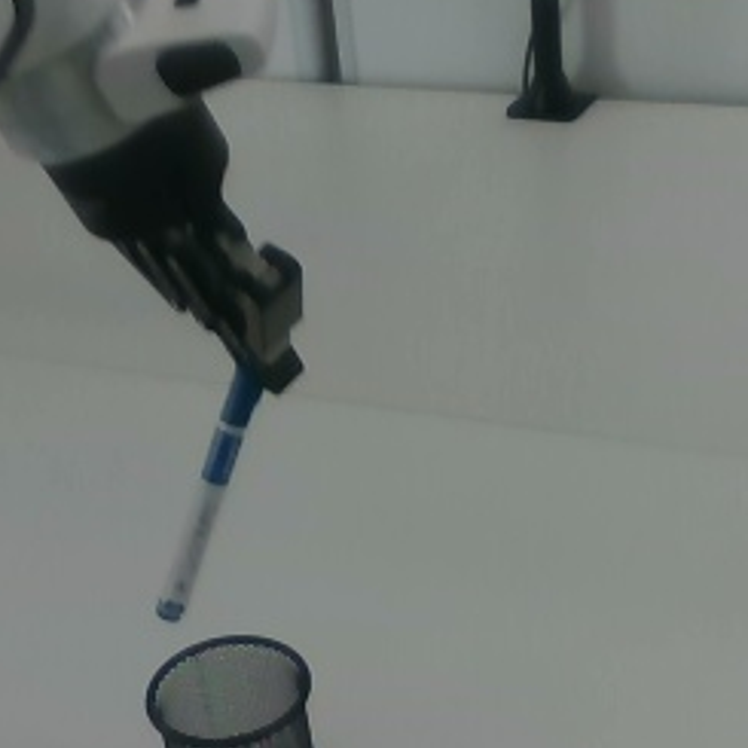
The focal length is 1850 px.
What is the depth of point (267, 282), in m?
0.805
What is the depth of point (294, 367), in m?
0.891
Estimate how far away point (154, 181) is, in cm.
78.1
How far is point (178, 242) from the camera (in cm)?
82.7
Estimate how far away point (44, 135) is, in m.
0.756
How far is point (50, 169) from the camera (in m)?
0.787
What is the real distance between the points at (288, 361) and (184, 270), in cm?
8.3
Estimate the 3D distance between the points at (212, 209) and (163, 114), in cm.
4.8
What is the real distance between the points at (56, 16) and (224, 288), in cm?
16.5
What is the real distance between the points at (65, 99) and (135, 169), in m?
0.049
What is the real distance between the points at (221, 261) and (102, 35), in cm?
12.2
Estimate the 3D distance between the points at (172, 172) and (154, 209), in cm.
1.8
